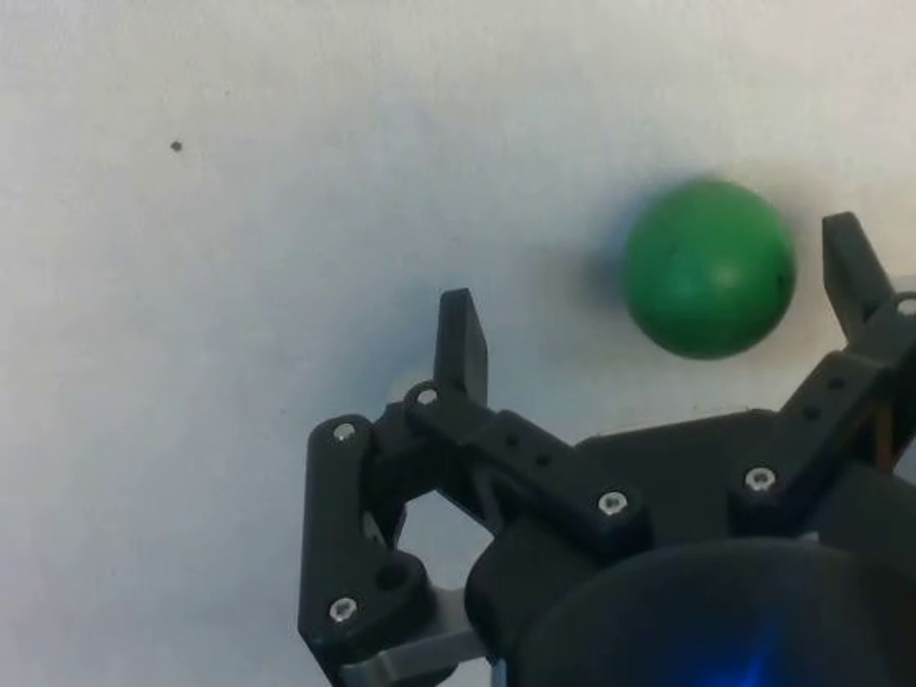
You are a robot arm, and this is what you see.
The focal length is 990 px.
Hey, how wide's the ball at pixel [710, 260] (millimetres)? 39 millimetres.
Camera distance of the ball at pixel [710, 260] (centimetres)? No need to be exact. 22 centimetres.
